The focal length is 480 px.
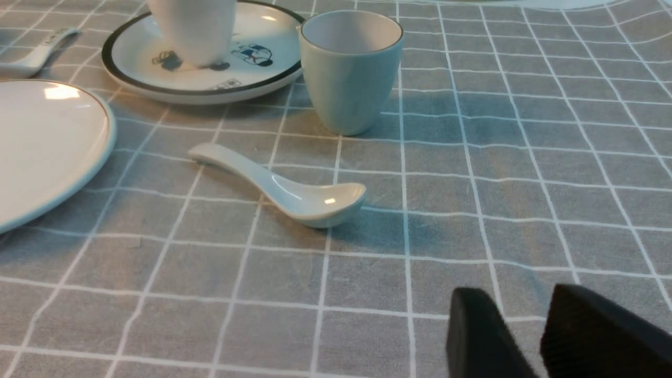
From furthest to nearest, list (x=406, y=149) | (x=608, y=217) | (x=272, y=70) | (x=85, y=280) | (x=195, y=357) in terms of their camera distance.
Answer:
(x=272, y=70), (x=406, y=149), (x=608, y=217), (x=85, y=280), (x=195, y=357)

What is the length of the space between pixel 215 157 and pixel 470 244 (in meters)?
0.182

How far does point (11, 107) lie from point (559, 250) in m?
0.412

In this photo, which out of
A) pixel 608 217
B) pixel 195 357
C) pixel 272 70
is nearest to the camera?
pixel 195 357

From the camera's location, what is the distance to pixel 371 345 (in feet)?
0.810

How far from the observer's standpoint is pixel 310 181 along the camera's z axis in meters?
0.338

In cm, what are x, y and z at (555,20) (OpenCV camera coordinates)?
(24.1, -20.3, 54.8)

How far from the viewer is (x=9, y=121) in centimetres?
36.1

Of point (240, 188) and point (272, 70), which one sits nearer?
point (240, 188)

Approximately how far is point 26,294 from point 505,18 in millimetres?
528

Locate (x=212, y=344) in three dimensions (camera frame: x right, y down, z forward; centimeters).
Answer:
(-6.8, 7.6, 24.5)

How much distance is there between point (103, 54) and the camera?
41.6 cm

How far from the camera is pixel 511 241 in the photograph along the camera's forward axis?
0.302m

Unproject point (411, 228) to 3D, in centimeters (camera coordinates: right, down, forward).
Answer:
(4.3, 2.0, 30.8)

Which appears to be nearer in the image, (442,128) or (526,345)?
(526,345)

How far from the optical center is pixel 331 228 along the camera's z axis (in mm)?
306

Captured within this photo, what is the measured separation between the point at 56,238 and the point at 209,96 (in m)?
0.150

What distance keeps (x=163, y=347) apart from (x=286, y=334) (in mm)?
62

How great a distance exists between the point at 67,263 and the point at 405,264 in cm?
19.8

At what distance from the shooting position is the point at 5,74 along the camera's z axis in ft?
1.402

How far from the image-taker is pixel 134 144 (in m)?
0.359

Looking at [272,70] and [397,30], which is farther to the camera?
[272,70]

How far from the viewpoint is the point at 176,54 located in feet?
1.476
